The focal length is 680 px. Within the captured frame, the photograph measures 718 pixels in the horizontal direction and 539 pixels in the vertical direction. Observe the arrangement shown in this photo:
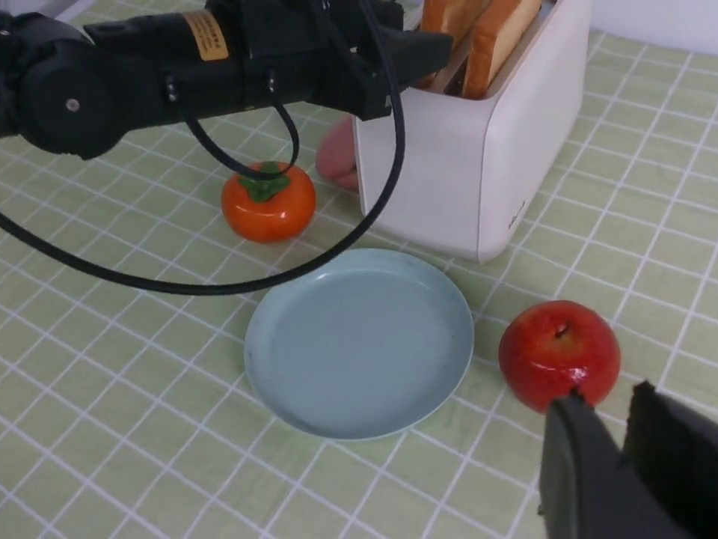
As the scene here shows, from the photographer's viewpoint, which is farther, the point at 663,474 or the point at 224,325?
the point at 224,325

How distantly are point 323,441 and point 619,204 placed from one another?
0.347 m

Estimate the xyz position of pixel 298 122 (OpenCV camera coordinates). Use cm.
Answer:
(-7.0, -16.9, 78.2)

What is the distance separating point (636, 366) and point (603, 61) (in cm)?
40.2

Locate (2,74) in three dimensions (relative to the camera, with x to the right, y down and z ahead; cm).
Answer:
(-16.9, -9.2, 32.1)

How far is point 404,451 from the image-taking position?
502mm

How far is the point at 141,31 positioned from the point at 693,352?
1.463 feet

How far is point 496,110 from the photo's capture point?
0.477 meters

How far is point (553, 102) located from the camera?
564 mm

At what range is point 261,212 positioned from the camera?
61.3 centimetres

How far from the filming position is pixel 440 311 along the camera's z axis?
57.2cm

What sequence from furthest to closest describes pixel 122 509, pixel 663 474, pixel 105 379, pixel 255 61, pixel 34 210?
pixel 34 210, pixel 105 379, pixel 122 509, pixel 255 61, pixel 663 474

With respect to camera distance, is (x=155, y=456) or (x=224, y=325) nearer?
(x=155, y=456)

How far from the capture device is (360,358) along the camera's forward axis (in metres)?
0.555

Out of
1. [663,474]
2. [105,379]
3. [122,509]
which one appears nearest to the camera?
[663,474]

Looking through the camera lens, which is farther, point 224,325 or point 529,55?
point 224,325

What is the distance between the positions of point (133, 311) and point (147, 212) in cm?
13.5

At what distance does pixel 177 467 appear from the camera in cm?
51.9

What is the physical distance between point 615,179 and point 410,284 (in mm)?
229

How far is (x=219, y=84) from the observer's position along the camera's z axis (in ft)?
1.215

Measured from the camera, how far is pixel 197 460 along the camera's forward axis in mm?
520

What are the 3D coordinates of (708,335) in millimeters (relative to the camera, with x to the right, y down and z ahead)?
(269, 51, 531)

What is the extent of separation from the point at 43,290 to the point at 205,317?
184mm
